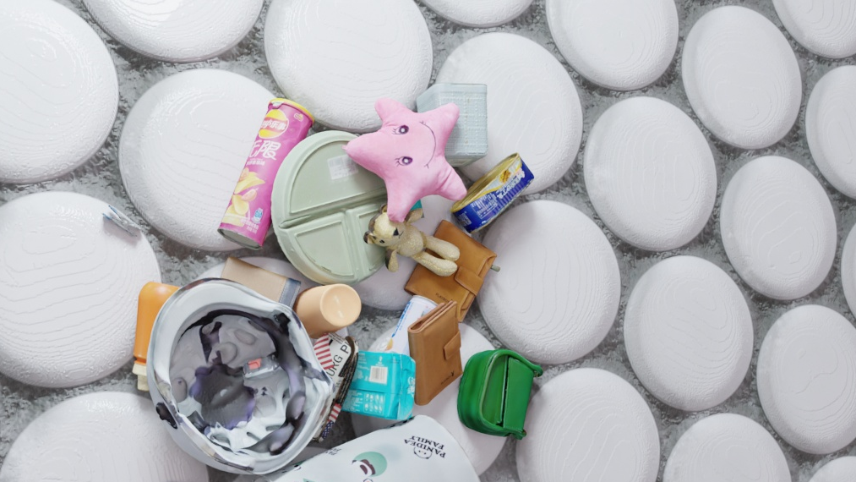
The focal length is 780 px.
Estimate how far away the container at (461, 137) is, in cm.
120.4
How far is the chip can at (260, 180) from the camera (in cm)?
111.8
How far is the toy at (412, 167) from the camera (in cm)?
111.4
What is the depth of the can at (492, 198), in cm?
122.1
